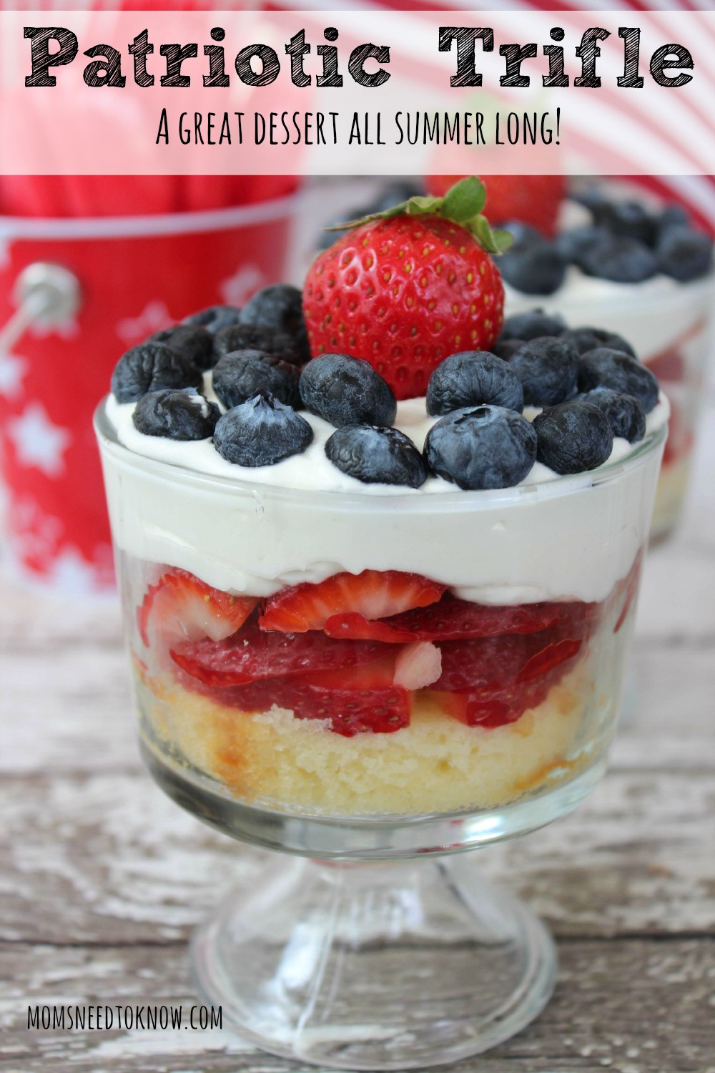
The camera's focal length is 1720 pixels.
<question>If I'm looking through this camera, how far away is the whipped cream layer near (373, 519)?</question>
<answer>About 10.4 in</answer>
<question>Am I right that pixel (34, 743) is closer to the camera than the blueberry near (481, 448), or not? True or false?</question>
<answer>False</answer>
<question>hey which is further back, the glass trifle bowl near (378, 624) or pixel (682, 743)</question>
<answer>Pixel (682, 743)</answer>
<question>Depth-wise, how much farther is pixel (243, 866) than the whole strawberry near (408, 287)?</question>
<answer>About 3.5 in</answer>
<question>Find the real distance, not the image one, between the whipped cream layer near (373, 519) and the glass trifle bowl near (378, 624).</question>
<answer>About 0.7 in</answer>
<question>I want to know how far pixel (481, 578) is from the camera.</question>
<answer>About 10.7 in</answer>
